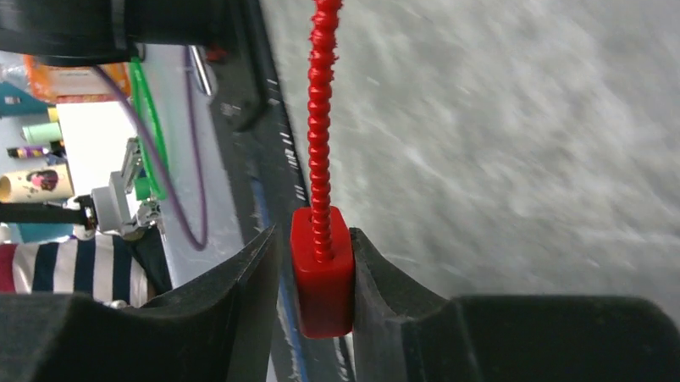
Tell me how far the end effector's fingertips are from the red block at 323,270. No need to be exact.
That's about 4 cm.
